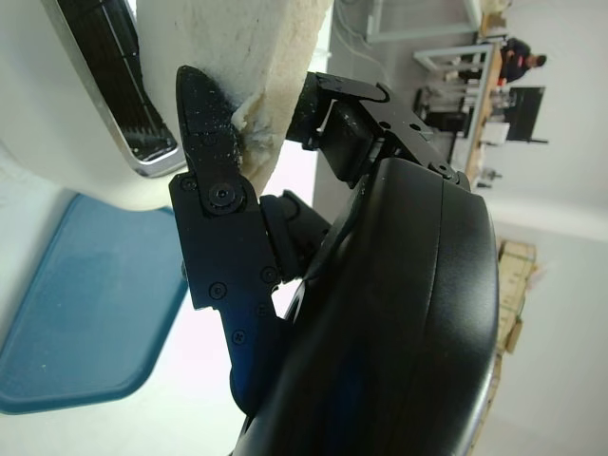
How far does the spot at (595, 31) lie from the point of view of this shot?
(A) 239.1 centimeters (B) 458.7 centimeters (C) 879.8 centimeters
A
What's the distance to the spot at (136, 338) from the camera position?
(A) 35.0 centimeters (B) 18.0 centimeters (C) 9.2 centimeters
A
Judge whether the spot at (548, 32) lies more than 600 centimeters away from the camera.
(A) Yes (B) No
B
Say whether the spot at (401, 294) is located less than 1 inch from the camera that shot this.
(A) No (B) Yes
A
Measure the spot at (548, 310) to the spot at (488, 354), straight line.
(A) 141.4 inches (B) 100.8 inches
A
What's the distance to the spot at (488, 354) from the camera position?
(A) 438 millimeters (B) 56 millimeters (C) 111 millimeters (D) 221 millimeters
B
